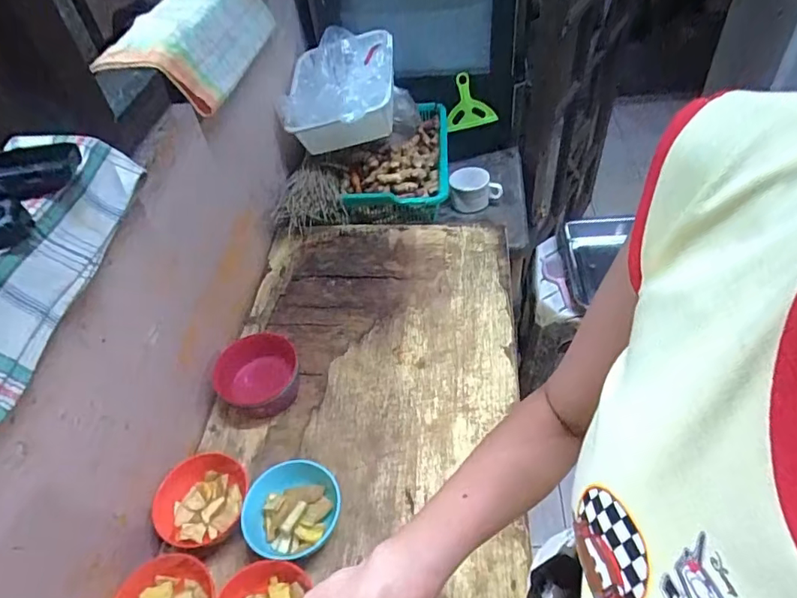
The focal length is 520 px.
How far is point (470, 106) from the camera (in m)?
1.288
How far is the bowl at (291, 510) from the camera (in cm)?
62.7
